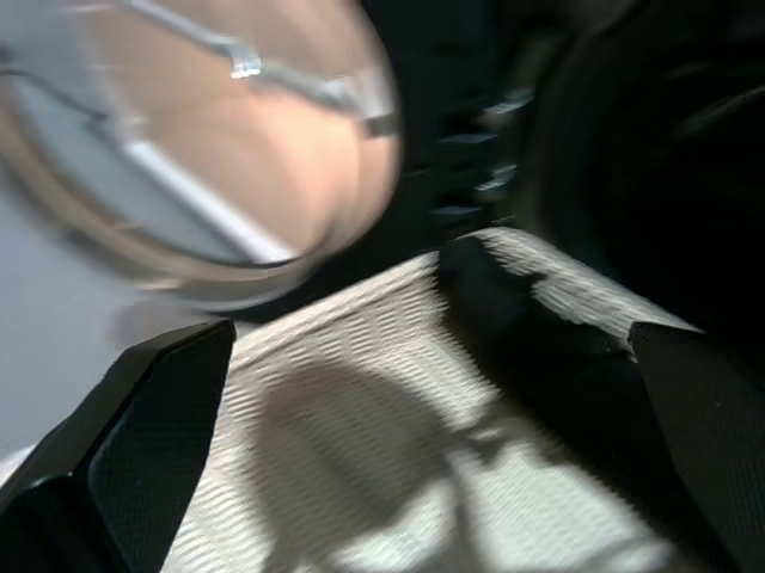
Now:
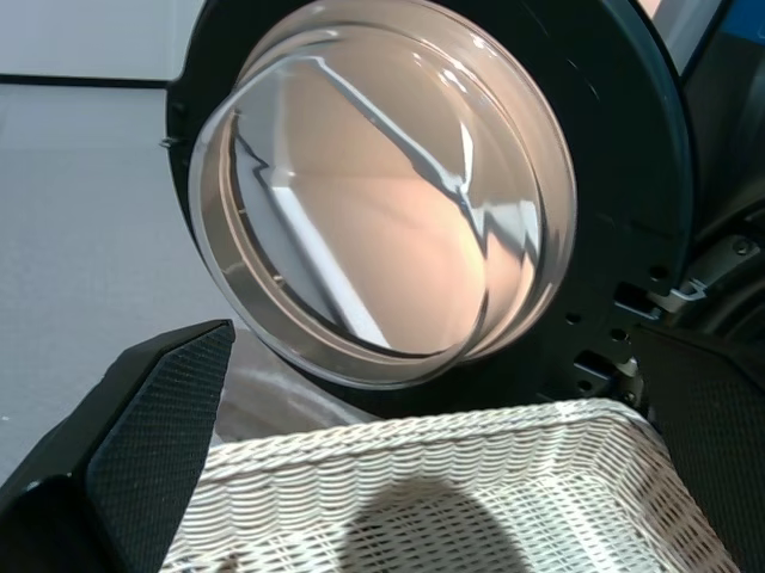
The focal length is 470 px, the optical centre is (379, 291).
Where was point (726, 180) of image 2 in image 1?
out of view
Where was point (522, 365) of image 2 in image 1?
[398, 228]
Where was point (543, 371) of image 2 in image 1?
[416, 227]
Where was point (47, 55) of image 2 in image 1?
out of view
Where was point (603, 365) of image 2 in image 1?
[464, 201]
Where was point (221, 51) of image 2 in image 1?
out of view
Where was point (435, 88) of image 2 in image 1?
out of view
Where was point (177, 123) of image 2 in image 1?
out of view
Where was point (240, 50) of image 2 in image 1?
out of view
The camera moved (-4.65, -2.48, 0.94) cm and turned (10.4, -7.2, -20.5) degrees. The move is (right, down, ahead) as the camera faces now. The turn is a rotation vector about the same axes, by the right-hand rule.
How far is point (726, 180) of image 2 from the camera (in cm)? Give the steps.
Match in image 1: out of view, so can't triangulate
Depth ~ 28.1 cm
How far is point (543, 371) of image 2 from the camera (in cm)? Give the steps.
Match in image 1: (416, 227)
Lens distortion: small
Without the rotation = (416, 227) rotated by (-10.4, 7.2, 20.5) degrees = (480, 338)
Shift in x = 480 - 543 = -63 px
Pixels from centre = 480 - 379 = 101 px
Depth = (focal length * move right - pixels from centre * move ahead) / shift = (470 * (-4.65) - 101 * 0.94) / (-63) = (-2185.5 - 94.94) / (-63) = -2280.44 / (-63) = 36.2 cm
